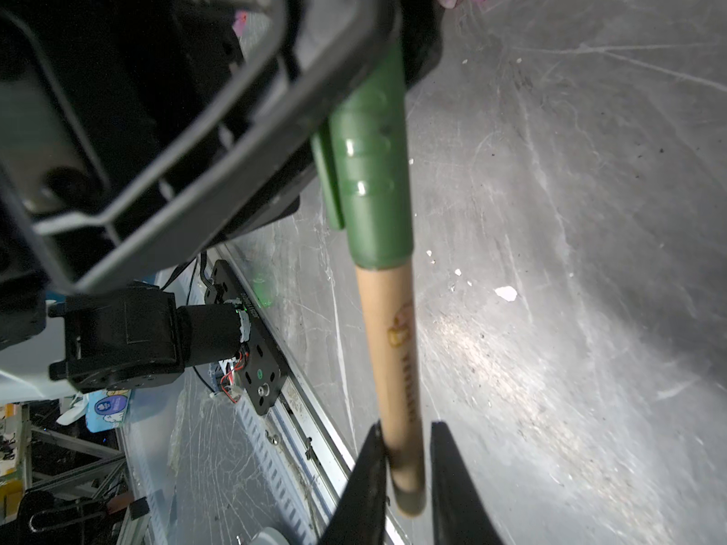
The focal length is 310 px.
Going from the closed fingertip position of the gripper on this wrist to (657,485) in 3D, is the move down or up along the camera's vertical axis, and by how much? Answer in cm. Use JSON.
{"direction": "down", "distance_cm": 4.9}

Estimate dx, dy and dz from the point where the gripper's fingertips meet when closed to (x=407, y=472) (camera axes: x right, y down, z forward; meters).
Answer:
(-0.001, 0.004, -0.010)

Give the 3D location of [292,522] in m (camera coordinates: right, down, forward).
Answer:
(-0.068, 0.235, 0.328)

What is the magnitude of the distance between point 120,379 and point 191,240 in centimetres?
29.1

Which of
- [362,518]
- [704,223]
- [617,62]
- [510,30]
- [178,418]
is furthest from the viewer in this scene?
[178,418]

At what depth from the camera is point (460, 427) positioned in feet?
0.67

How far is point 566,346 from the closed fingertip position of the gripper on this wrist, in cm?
11.9

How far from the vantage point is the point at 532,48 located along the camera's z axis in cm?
17.1

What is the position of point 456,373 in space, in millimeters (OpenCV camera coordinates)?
(66, 65, 206)

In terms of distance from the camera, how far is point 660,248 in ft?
0.42

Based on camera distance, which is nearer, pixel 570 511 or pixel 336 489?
pixel 570 511

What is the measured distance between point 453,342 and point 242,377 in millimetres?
284

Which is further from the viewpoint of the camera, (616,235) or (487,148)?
(487,148)

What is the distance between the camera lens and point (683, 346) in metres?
0.12

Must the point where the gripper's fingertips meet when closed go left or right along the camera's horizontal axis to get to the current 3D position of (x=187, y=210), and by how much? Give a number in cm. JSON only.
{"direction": "left", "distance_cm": 4.3}

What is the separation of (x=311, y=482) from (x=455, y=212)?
276 millimetres

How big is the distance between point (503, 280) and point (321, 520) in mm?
270

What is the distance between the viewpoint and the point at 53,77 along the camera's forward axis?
60 mm

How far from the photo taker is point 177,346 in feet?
1.10

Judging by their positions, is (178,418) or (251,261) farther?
(178,418)

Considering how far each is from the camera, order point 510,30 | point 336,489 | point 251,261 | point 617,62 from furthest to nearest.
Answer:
point 251,261
point 336,489
point 510,30
point 617,62

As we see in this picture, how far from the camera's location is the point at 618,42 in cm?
14.0

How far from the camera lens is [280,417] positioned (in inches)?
13.90

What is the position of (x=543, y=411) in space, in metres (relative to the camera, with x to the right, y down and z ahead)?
(0.105, 0.076, 0.167)

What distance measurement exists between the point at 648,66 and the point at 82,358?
1.379 feet

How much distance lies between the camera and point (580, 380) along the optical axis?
153 mm

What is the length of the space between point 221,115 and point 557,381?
0.626 ft
